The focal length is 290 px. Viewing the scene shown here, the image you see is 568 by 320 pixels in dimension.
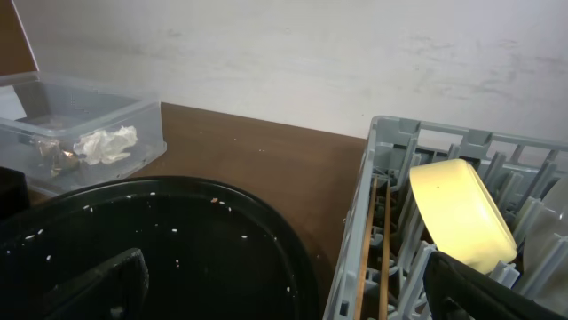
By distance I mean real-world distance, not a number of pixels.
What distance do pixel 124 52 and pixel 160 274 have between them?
2.158 ft

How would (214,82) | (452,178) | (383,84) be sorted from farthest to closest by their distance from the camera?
(214,82) > (383,84) > (452,178)

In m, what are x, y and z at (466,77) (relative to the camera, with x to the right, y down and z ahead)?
(0.327, -0.144, 0.504)

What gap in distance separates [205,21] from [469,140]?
559mm

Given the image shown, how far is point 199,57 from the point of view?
0.67 metres

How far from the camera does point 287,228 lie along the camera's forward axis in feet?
1.10

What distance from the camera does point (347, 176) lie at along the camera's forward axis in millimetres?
483

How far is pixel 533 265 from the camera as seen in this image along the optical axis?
0.26 meters

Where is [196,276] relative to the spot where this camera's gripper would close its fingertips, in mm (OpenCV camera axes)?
(-86, 83, 196)

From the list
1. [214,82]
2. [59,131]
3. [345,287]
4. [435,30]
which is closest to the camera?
[345,287]

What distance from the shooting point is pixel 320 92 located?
0.61m

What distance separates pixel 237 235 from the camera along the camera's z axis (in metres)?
0.34

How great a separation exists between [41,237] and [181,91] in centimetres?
48.4

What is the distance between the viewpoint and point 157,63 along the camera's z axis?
718mm

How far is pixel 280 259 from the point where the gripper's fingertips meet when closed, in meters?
0.23

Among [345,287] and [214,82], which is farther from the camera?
[214,82]

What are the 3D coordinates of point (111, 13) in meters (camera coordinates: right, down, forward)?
(-0.417, -0.357, 0.699)

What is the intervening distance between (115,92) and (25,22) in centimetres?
59.3

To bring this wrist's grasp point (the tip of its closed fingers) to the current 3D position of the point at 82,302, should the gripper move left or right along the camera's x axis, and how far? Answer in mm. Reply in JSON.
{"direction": "left", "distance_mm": 46}

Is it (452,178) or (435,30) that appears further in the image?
(435,30)

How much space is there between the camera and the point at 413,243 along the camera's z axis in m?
0.28

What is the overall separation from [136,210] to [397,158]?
0.39 meters

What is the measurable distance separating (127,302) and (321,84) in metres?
0.57

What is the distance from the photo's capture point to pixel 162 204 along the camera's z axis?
1.268 ft

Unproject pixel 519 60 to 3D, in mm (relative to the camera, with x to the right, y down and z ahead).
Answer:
(391, -163, 468)

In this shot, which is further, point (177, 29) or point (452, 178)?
point (177, 29)

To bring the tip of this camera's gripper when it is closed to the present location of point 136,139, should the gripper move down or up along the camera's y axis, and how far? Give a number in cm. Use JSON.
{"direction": "up", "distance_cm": 6.7}
